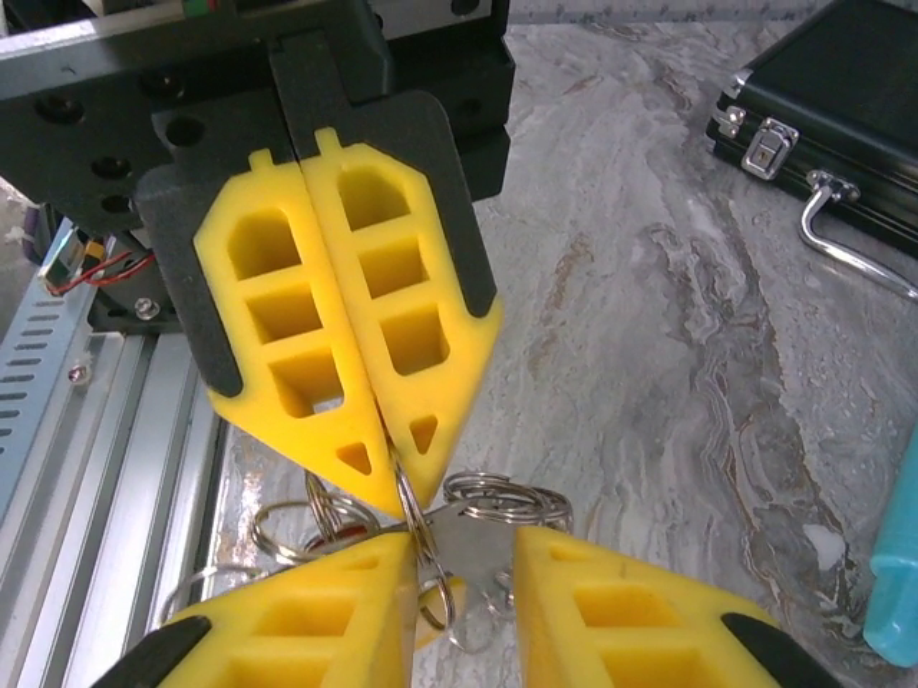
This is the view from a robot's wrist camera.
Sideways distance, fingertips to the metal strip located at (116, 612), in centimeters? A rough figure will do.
15 cm to the left

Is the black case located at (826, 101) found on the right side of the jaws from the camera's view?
yes

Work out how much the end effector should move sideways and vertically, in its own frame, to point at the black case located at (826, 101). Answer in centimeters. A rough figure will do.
25 cm to the right, 6 cm up

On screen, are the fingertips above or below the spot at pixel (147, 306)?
below

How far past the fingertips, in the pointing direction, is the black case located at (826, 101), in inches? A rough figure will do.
13 in

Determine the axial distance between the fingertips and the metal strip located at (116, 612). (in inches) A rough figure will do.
4 in

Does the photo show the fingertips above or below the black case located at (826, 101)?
below

